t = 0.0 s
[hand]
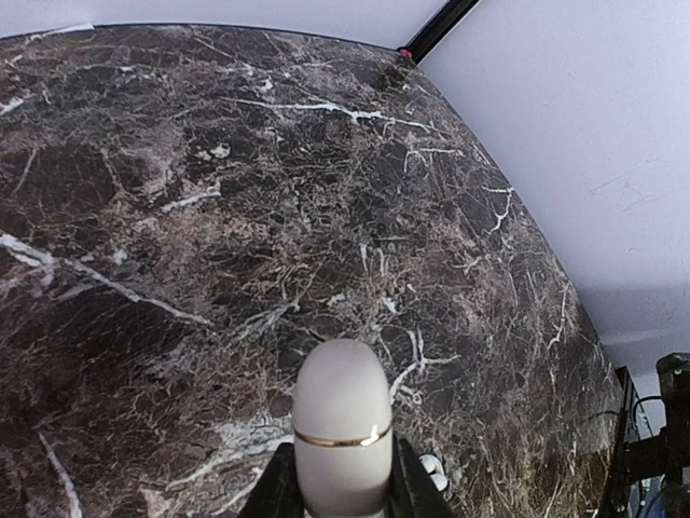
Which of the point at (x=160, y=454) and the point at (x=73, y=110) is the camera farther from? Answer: point at (x=73, y=110)
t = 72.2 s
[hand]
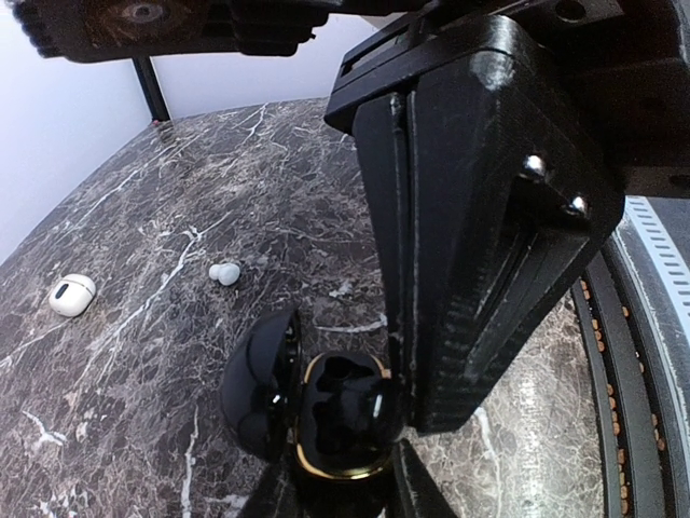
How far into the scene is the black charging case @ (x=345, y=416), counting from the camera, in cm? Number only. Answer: 6.5
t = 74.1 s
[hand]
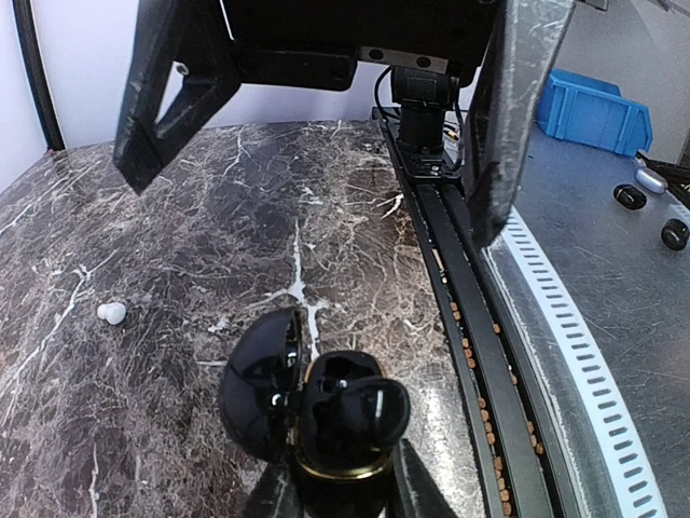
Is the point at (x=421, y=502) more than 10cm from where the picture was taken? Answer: No
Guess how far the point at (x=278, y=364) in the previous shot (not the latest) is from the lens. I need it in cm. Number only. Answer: 8.1
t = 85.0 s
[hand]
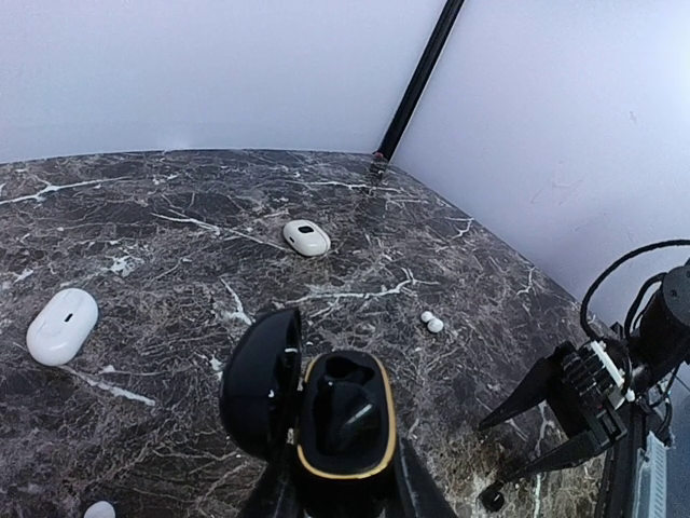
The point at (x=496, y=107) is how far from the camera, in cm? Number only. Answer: 76.3
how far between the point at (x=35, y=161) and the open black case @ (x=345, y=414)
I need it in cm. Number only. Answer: 50.6
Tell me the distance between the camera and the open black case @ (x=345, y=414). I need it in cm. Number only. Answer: 7.4
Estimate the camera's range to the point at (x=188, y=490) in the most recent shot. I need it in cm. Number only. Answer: 17.3
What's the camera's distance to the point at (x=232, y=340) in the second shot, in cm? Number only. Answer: 25.1
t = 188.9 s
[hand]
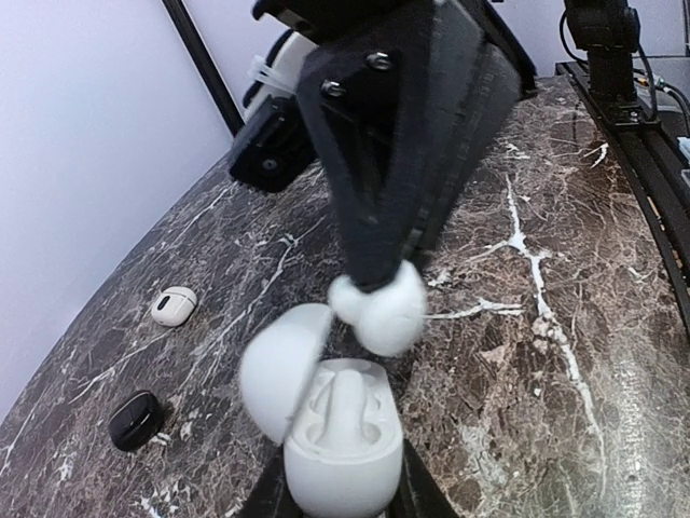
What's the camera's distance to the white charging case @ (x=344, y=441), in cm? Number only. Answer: 6.2
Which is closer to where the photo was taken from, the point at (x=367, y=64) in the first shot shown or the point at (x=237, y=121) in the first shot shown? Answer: point at (x=237, y=121) in the first shot shown
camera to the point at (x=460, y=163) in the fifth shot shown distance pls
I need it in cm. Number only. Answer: 9.3
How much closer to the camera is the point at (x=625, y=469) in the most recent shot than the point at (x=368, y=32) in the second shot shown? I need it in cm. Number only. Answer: 46.2
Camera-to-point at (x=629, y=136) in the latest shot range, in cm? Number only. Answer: 29.7
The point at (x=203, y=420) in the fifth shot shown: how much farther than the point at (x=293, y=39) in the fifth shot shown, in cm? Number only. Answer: 10.6
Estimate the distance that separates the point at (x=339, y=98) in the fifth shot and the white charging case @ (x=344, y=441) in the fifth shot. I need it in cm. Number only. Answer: 9.9
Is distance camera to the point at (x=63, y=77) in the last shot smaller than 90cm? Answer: Yes
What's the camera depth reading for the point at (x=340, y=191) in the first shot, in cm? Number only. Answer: 29.5
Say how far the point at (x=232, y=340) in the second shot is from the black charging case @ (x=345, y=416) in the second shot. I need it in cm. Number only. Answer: 20.1
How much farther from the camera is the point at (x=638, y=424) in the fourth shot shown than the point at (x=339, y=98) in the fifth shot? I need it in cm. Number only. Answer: 26.0
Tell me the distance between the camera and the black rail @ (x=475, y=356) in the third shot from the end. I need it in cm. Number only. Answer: 24.7
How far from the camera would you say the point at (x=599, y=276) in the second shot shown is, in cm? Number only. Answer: 23.4
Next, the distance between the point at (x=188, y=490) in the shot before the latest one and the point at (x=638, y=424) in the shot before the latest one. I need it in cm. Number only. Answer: 56.8
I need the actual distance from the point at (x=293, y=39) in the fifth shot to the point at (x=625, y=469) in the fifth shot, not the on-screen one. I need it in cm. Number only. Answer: 25.2
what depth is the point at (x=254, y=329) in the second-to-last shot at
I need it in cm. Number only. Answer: 9.0
